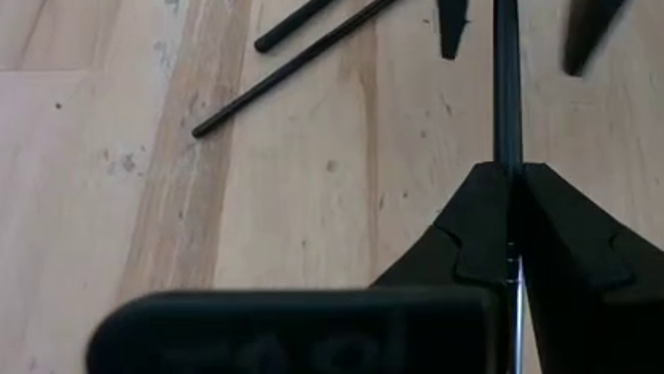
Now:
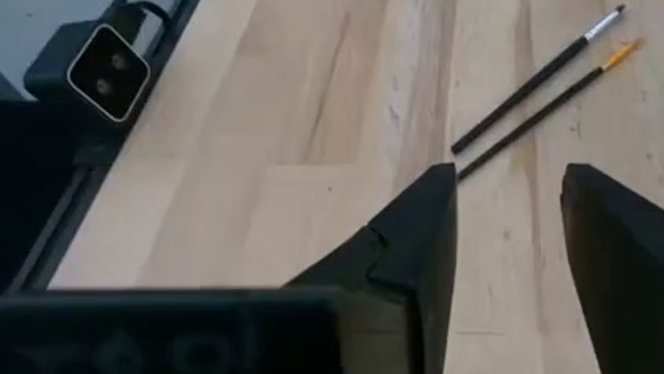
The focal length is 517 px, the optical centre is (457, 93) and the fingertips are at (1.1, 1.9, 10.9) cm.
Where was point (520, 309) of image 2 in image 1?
[345, 270]
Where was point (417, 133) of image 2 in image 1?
[205, 23]
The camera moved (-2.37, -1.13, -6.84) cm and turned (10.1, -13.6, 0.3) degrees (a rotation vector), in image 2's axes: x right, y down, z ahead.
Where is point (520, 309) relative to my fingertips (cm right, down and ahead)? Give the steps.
Match in image 1: (345, 270)
Lens distortion: small
Without the rotation = (345, 270) rotated by (-10.1, 13.6, -0.3) degrees = (467, 374)
Disparity in y = 374 - 309 = 65 px
Pixels from centre = 374 - 93 = 281 px
Depth = (focal length * move down - pixels from centre * move ahead) / disparity = (517 * (-1.13) - 281 * (-6.84)) / 65 = (-584.21 - (-1922.04)) / 65 = 1337.83 / 65 = 20.6 cm
Right of the camera = (x - centre x) * depth / focal length = (520 - 457) * 20.6 / 517 = 2.5 cm
Down from the camera = (y - centre y) * depth / focal length = (309 - 93) * 20.6 / 517 = 8.6 cm
From the fingertips = (right, down, depth) - fingertips = (2.5, 8.6, 20.6) - (1.1, 1.9, 10.9) = (1.4, 6.7, 9.7) cm
Between the fingers? no
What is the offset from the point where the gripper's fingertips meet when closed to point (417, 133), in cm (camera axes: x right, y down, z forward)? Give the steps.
Match in image 1: (205, 23)
Lens distortion: small
Without the rotation = (205, 23) rotated by (-10.1, 13.6, -0.3) degrees = (345, 118)
Disparity in x = 345 - 417 = -72 px
Pixels from centre = 345 - 457 = -112 px
Depth = (focal length * move right - pixels from centre * move ahead) / disparity = (517 * (-2.37) - (-112) * (-6.84)) / (-72) = (-1225.29 - 766.08) / (-72) = -1991.37 / (-72) = 27.7 cm
Right of the camera = (x - centre x) * depth / focal length = (417 - 457) * 27.7 / 517 = -2.1 cm
Down from the camera = (y - centre y) * depth / focal length = (133 - 93) * 27.7 / 517 = 2.1 cm
From the fingertips = (right, down, depth) - fingertips = (-2.1, 2.1, 27.7) - (1.1, 1.9, 10.9) = (-3.2, 0.2, 16.8) cm
Between the fingers? no
